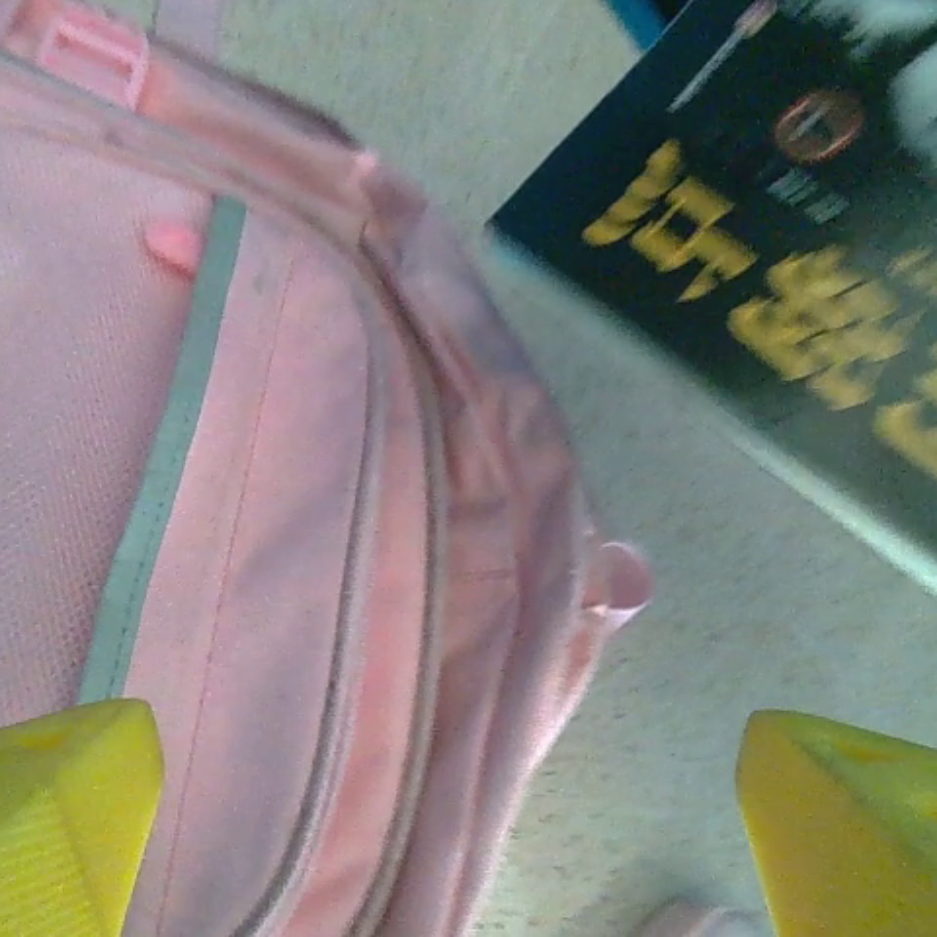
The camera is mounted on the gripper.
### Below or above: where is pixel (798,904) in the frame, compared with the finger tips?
below

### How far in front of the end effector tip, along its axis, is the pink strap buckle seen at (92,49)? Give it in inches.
8.7in

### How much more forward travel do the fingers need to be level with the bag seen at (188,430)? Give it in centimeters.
11.0cm

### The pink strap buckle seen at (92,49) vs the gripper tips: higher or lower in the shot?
higher

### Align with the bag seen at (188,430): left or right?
left

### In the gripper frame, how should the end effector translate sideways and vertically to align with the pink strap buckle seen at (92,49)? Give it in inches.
left 4.8in / up 3.3in

